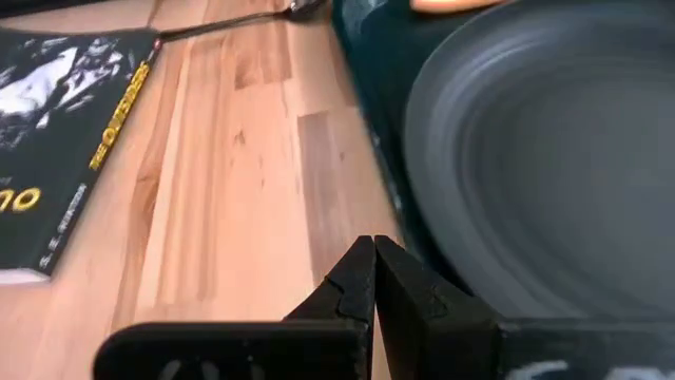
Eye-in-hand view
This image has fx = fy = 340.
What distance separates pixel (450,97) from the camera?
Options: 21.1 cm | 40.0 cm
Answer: 21.1 cm
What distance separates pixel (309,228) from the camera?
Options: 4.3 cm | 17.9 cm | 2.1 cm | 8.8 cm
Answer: 17.9 cm
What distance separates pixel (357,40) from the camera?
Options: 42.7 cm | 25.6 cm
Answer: 25.6 cm
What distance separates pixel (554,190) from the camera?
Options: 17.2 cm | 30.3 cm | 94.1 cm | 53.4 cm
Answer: 17.2 cm
